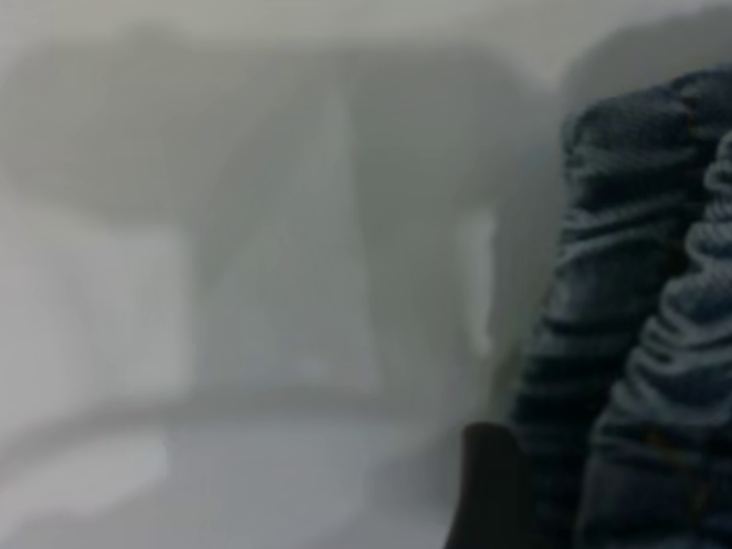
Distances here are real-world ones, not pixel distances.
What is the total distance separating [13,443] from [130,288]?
0.030 metres

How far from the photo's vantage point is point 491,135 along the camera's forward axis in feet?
0.480

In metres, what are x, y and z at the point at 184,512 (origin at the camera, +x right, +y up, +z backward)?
(-0.030, -0.039, -0.133)

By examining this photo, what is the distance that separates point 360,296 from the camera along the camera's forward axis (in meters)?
0.139

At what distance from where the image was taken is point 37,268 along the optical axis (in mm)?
132

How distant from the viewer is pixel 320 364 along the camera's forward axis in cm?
13.8

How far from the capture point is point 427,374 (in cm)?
13.9

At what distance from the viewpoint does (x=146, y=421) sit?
0.132 meters

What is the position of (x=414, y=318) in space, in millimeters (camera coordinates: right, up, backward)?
(8, -8, -140)

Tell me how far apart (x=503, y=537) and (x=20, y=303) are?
84mm

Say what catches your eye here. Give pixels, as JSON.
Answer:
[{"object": "pleated waistband", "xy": [682, 369]}]

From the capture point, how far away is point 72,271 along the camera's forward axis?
0.133 m

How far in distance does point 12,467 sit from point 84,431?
1.2 cm

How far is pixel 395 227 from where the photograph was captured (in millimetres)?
141

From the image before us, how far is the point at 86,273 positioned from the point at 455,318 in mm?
62
